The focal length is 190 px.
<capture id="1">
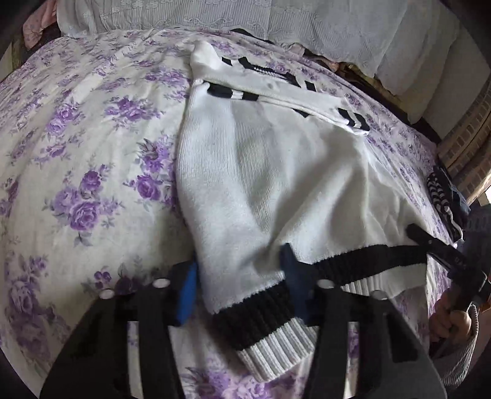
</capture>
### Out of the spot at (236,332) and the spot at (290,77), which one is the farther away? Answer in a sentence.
The more distant is the spot at (290,77).

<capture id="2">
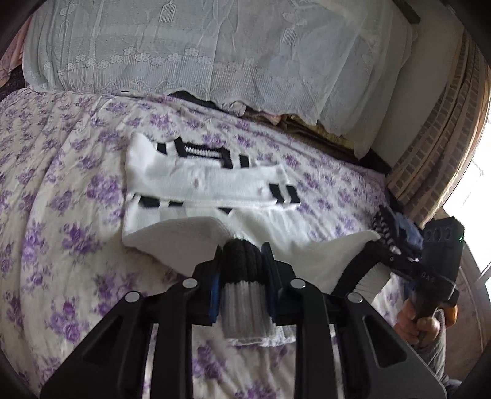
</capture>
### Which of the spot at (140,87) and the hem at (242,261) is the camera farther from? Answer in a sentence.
That's the spot at (140,87).

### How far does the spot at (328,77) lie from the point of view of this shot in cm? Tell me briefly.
Around 57.8 centimeters.

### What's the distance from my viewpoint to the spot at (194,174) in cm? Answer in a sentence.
Its depth is about 34.6 centimeters.

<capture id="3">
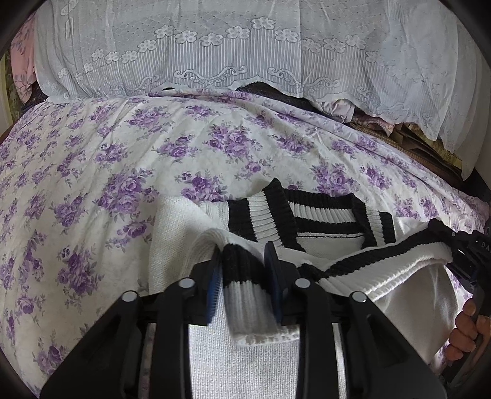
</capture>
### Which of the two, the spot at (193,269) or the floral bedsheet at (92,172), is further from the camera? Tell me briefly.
Farther: the floral bedsheet at (92,172)

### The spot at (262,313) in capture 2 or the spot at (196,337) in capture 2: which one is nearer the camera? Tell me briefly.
The spot at (262,313) in capture 2, I think.

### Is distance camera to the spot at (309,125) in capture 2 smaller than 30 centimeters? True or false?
false

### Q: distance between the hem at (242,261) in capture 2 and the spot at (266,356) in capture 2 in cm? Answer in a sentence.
It comes to 16.3 centimeters.

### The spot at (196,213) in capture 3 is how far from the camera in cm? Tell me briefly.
Approximately 14.7 centimeters.

